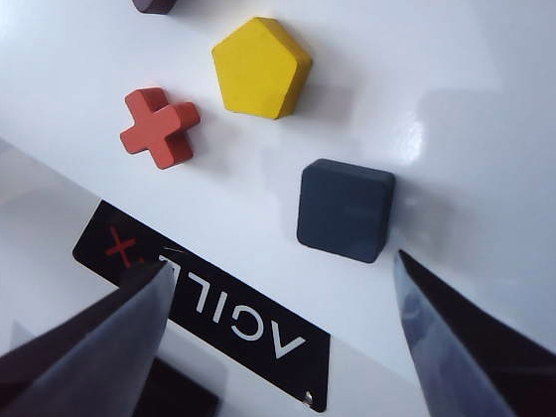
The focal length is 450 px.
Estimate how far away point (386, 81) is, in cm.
15.5
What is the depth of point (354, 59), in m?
0.157
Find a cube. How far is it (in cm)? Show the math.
Position in the image: (345, 209)
Opposite edges: (335, 254), (352, 163)
Apparent size = sqrt((352 - 335)**2 + (254 - 163)**2) = 93 px
True size ~ 3.4 cm
Distance = focal length * true size / apparent size = 450 * 3.4 / 93 = 16.5 cm
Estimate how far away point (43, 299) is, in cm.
33.8
